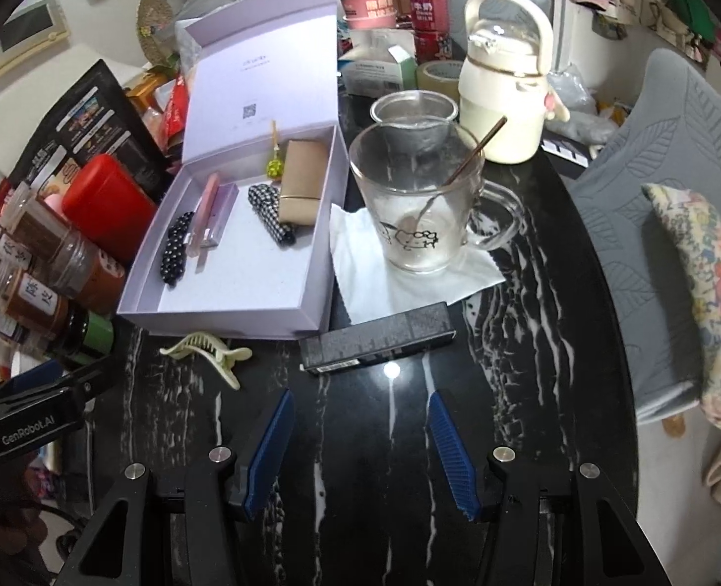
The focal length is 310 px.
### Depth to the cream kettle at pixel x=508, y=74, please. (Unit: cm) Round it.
That's 20 centimetres.

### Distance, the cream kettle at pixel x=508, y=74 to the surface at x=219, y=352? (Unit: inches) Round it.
Looks like 14 inches.

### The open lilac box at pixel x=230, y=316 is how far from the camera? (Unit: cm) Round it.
I'd say 22 centimetres.

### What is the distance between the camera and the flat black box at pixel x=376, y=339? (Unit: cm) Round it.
That's 22 centimetres.

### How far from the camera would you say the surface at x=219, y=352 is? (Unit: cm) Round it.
Somewhere near 24 centimetres.

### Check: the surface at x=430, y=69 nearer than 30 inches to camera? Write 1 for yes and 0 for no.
1

